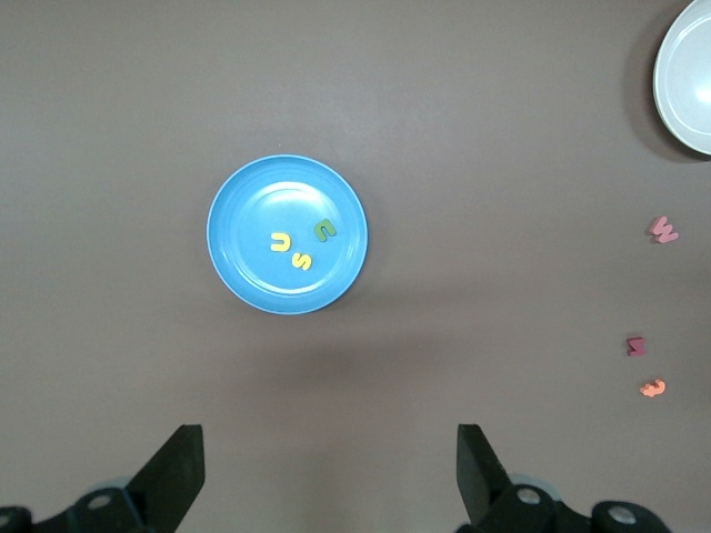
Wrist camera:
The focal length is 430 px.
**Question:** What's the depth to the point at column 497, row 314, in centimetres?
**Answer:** 57.7 centimetres.

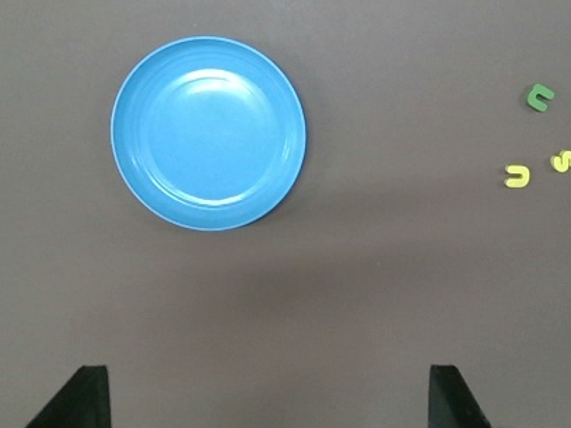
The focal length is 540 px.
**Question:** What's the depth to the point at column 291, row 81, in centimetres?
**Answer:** 55.5 centimetres.

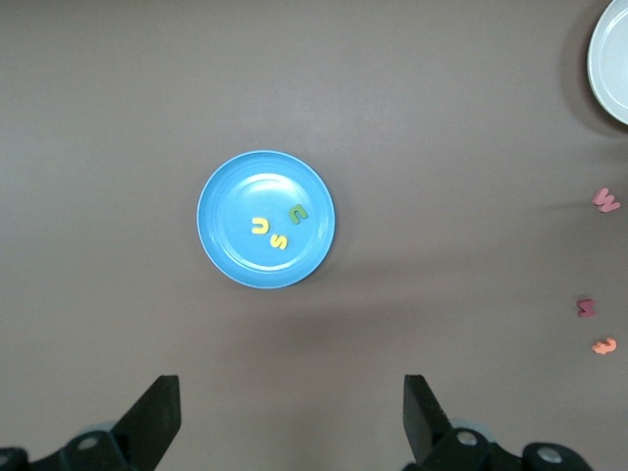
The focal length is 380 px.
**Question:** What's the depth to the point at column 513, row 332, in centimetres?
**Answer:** 57.6 centimetres.

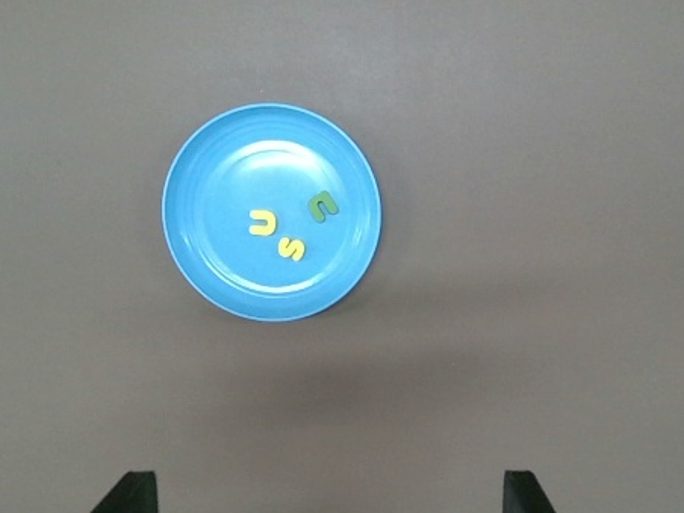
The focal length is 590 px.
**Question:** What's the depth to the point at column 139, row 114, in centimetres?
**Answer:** 54.8 centimetres.

